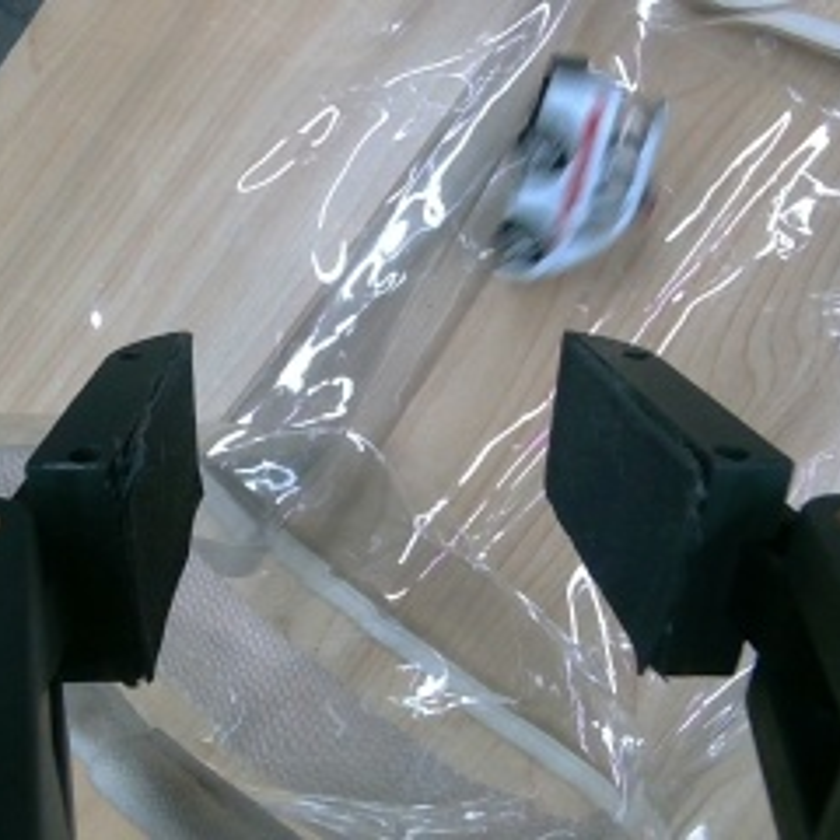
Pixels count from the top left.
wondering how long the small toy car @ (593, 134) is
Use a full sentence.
Judging from the image, the small toy car @ (593, 134) is about 6.2 centimetres long.
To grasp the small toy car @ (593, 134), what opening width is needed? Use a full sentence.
The real-world width of the small toy car @ (593, 134) is close to 4.3 centimetres.
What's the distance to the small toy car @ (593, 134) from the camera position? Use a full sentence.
The z-distance from the camera to the small toy car @ (593, 134) is 24.0 centimetres.
